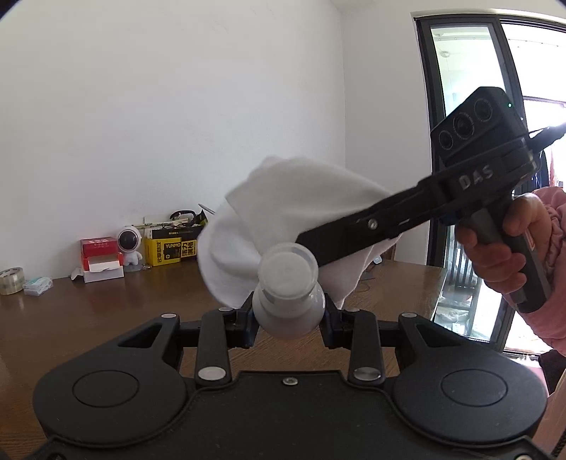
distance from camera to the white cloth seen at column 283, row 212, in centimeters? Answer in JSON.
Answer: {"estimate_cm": 12.9}
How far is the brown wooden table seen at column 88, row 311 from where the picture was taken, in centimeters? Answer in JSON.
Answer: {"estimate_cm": 37.7}
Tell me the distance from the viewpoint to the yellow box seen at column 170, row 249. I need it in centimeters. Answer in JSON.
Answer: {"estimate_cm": 75.4}
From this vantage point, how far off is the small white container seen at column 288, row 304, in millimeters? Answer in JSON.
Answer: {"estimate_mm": 87}
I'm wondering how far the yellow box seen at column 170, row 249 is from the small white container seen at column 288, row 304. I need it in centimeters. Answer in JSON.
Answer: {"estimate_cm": 76.2}
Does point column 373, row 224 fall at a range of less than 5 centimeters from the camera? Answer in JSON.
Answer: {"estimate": false}
